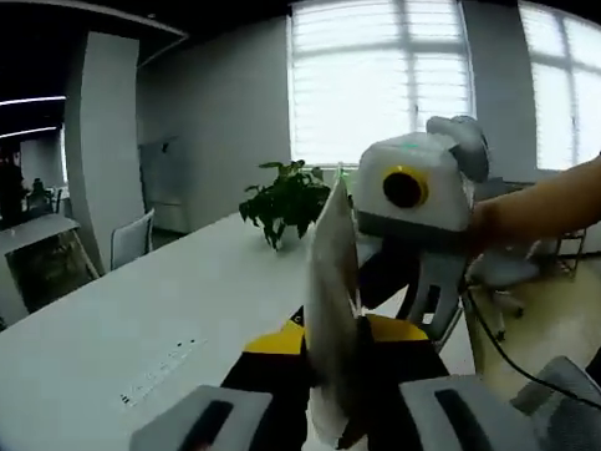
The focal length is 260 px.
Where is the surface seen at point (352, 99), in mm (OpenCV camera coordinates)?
(478, -1179, 2227)

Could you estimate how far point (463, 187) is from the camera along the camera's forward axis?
4.91 inches

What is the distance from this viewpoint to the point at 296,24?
216.2cm

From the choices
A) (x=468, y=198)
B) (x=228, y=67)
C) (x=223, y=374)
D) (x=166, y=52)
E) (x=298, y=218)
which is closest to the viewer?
(x=468, y=198)

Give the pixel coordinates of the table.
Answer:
[107, 337]

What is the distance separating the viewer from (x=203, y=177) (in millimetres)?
2975

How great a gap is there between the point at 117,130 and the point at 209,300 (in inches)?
99.32

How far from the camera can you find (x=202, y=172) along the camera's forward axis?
296.4 cm

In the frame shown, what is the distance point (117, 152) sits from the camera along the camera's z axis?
2226 mm

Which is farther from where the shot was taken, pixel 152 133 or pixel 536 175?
pixel 152 133

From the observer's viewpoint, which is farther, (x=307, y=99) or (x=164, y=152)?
(x=164, y=152)

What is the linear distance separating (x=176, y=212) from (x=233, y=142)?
1327 millimetres

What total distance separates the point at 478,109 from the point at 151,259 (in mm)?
2614

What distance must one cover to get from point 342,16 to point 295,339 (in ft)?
9.330

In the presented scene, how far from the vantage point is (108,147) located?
6.896 ft

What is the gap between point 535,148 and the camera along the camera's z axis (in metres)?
1.649

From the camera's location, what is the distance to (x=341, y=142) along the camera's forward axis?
94.21 inches

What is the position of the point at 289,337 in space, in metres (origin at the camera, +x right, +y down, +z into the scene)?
(-0.005, 0.046, 0.103)
